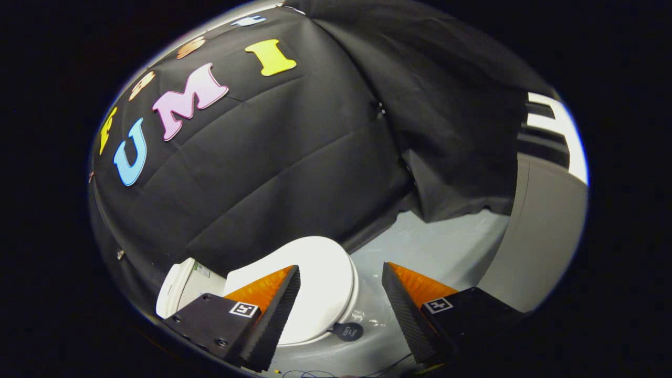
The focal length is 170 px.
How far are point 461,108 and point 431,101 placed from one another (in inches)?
4.94

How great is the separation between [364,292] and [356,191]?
60.8cm

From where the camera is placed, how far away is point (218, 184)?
0.579 m

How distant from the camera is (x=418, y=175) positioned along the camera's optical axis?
0.777 m

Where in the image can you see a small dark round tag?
(347,331)

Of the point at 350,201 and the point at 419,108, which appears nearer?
the point at 419,108

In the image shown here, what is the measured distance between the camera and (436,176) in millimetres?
742

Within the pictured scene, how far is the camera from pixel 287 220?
29.62 inches

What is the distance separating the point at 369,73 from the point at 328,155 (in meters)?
0.503

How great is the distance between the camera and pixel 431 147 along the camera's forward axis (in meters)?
0.663

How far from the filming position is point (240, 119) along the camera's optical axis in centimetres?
53.6

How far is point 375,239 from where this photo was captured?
0.901 meters

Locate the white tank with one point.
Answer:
(176, 286)

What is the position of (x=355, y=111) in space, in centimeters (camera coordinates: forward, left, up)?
(70.4, -6.8, 44.9)

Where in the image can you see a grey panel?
(541, 241)

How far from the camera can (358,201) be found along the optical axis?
0.870m

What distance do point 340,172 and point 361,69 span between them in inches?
23.83

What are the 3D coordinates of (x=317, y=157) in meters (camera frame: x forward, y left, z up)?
(0.715, 0.098, 0.187)

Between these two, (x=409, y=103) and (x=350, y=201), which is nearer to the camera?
(x=409, y=103)

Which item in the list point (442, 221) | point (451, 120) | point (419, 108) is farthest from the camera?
point (442, 221)
